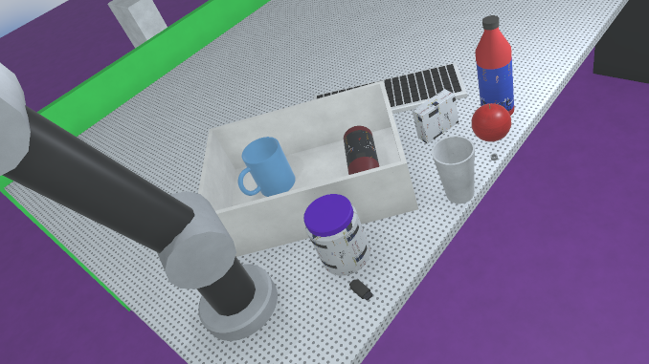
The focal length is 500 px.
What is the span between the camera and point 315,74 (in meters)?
1.342

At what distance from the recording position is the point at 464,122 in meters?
1.037

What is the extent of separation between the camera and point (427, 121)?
0.991 metres

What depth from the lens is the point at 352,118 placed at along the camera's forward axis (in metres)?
1.072

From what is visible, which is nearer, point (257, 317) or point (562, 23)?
point (257, 317)

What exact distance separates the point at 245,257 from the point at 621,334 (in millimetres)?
973

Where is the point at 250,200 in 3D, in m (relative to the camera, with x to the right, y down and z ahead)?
(-0.153, 0.037, 1.062)

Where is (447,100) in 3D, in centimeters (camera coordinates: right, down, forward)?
(24.8, -16.4, 99.1)

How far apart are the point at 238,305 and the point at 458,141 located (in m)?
0.457

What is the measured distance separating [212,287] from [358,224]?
24.2 cm

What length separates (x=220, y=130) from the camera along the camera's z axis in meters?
1.072

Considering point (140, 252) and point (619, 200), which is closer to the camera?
point (140, 252)

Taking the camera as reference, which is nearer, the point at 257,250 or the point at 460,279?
the point at 257,250

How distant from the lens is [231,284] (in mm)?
790

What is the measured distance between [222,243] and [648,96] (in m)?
1.741

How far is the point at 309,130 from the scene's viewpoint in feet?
3.563

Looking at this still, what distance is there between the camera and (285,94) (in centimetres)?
131.7
